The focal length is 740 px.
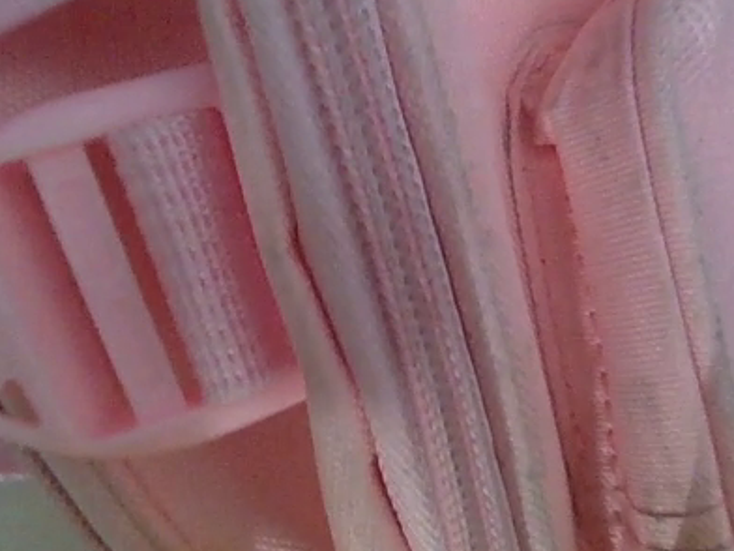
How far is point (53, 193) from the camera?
71 mm

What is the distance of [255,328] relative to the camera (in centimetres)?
7.6

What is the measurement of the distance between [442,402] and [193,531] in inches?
1.32

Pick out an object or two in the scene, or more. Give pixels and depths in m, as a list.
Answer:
- pink strap buckle [53,312]: 0.073 m

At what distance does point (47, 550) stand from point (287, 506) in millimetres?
36

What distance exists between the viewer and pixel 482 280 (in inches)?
2.93

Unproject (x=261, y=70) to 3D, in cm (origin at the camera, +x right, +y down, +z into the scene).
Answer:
(-0.9, -1.9, 7.0)

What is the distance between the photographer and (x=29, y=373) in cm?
7.2

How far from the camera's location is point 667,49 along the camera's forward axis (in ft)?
0.27

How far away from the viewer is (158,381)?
74 mm

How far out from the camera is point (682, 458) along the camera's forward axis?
8.3cm

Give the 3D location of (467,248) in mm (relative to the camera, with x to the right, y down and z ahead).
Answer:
(10, -3, 74)

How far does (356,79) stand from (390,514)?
4.6 centimetres

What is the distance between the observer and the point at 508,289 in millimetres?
77

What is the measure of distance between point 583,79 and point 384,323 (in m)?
0.04
